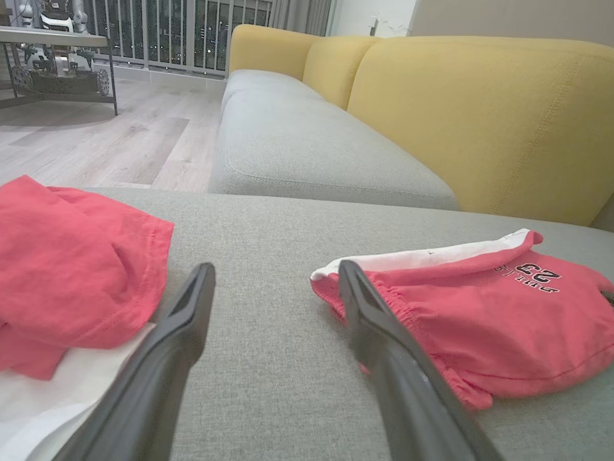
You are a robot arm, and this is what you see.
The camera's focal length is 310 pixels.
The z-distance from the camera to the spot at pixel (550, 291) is 31 centimeters.
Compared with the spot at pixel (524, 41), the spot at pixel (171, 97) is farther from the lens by 171 centimeters.
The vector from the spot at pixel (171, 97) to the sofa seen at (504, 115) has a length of 246 centimeters.
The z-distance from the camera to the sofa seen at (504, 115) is 68 centimeters.
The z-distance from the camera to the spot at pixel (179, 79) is 287 centimeters.
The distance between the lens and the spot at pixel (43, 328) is 15 centimeters.
